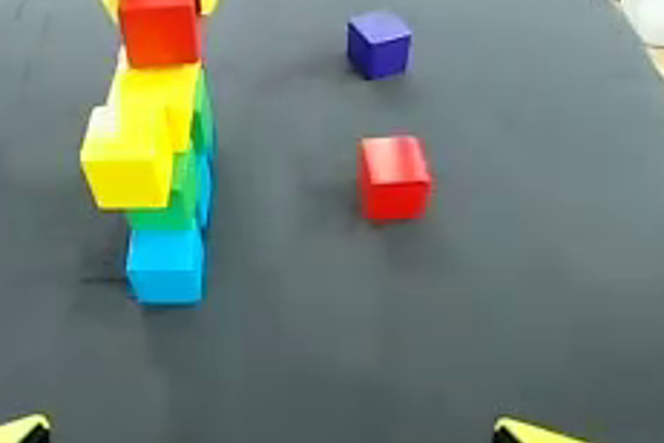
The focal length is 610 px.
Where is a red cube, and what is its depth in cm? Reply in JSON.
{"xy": [392, 165], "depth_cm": 29.5}
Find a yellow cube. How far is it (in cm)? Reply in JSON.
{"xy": [122, 145], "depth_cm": 23.0}
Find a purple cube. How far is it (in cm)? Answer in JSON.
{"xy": [377, 35], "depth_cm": 36.0}
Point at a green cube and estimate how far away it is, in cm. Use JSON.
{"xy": [179, 208], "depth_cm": 26.3}
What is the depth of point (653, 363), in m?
0.25
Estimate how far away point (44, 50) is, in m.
0.42
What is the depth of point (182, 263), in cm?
26.5
